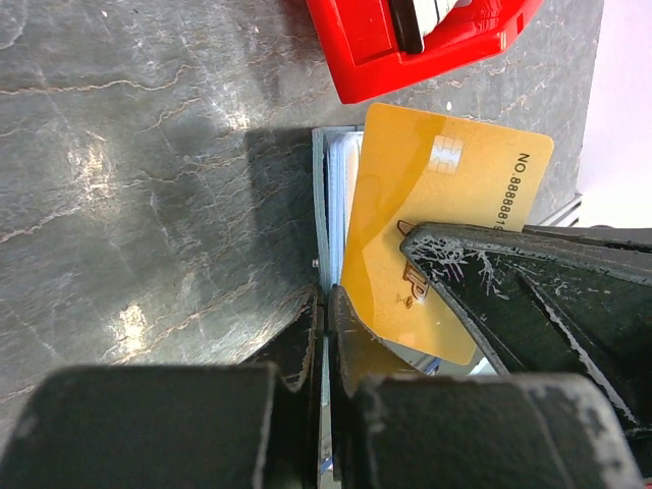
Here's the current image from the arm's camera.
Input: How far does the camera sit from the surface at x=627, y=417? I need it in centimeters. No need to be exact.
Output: 11 cm
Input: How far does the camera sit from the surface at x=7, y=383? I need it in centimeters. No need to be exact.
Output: 12 cm
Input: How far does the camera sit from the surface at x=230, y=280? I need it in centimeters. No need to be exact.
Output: 18 cm
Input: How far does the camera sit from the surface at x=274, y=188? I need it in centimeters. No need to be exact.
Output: 18 cm
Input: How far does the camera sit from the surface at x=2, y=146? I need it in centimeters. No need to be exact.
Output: 11 cm
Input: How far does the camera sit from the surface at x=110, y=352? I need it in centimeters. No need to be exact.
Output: 14 cm
